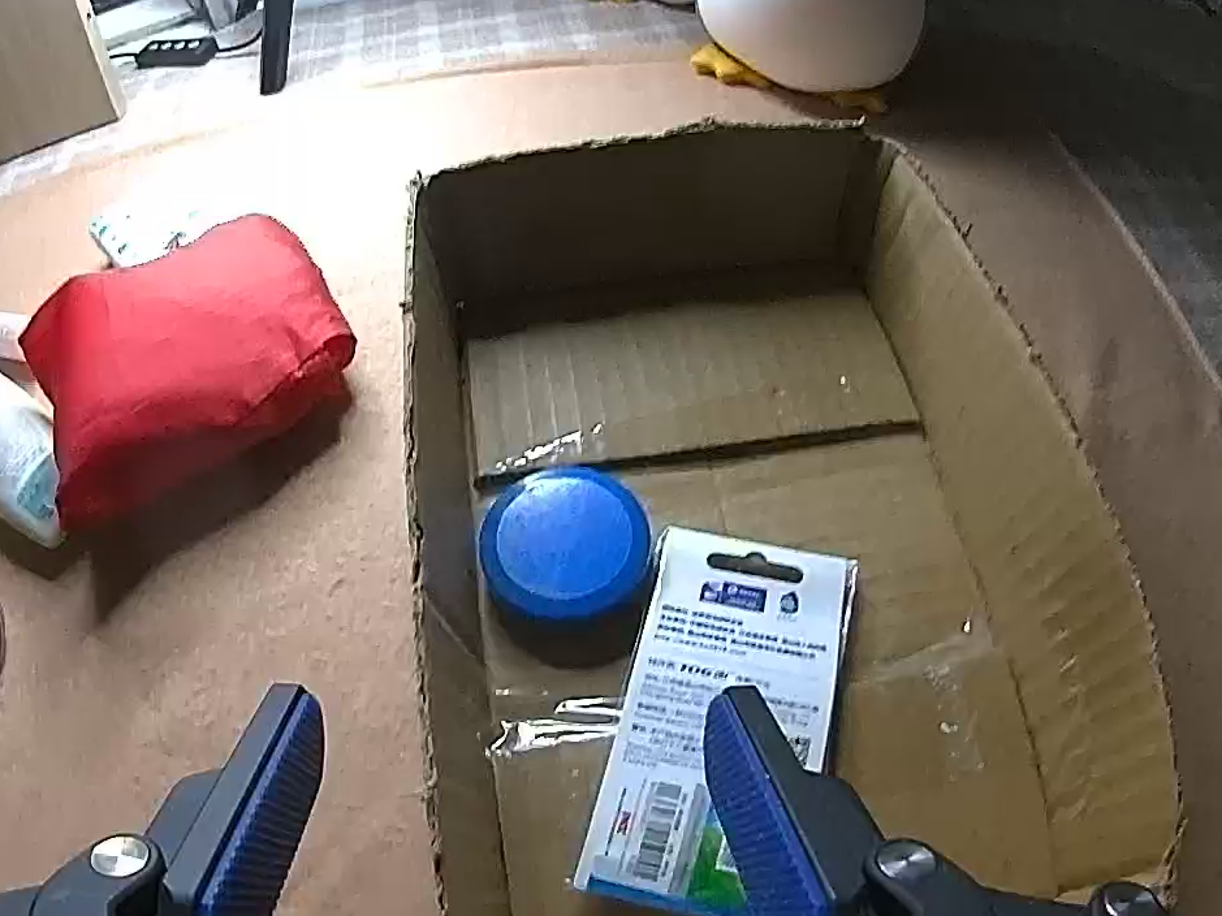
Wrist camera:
### Before I do anything, I need to know how wide the blue disc @ column 568, row 534 is.
4.8 centimeters or so.

### which one closer to camera, the cardboard box @ column 755, row 322 or the blue disc @ column 568, row 534?
Pretty sure it's the blue disc.

